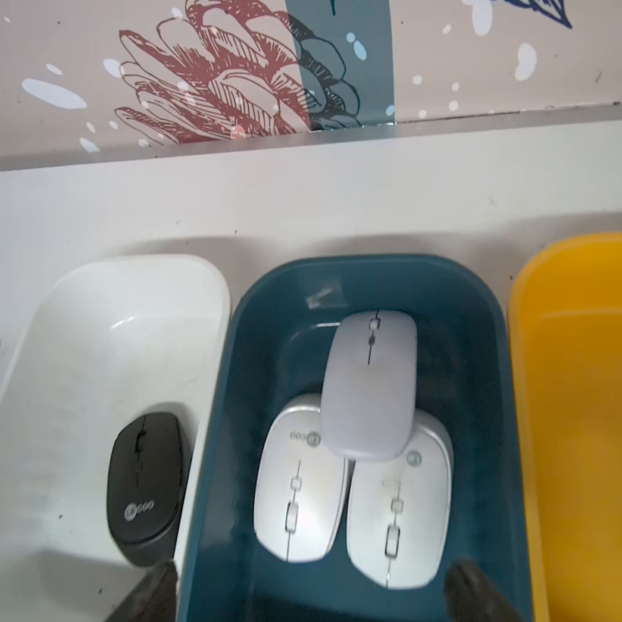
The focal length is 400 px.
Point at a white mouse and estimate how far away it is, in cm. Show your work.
Location: (402, 489)
Edges: (350, 495), (450, 503)
Size in pixels = sqrt((450 - 350)**2 + (503 - 495)**2) = 100 px
Physical size ~ 5.8 cm
Distance = focal length * physical size / size in pixels = 400 * 5.8 / 100 = 23.2 cm
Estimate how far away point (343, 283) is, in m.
0.274
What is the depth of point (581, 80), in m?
0.355
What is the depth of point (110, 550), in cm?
28.7
